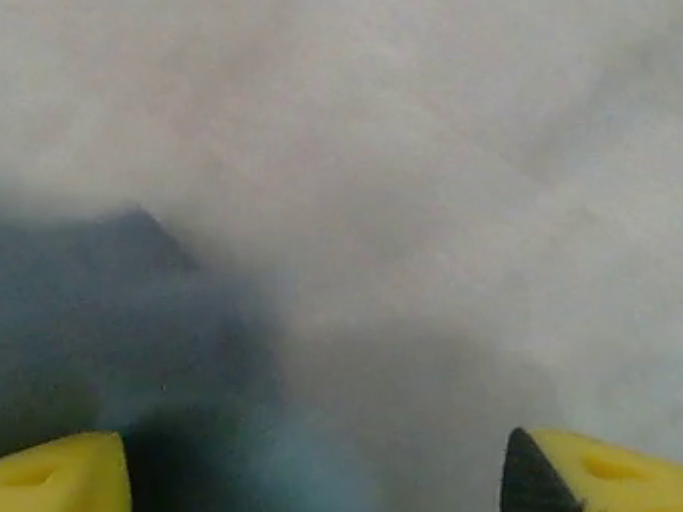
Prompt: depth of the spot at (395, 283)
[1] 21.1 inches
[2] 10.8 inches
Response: [2] 10.8 inches

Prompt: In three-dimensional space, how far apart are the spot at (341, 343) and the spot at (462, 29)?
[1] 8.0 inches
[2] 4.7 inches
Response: [2] 4.7 inches

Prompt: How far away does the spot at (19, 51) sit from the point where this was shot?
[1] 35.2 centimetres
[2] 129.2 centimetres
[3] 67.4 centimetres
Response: [1] 35.2 centimetres

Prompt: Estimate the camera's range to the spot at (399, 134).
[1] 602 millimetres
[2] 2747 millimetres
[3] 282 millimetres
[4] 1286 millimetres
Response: [3] 282 millimetres

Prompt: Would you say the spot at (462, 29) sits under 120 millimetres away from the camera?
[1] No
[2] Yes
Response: [1] No

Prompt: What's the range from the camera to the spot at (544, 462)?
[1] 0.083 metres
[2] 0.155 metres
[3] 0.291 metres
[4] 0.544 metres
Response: [1] 0.083 metres

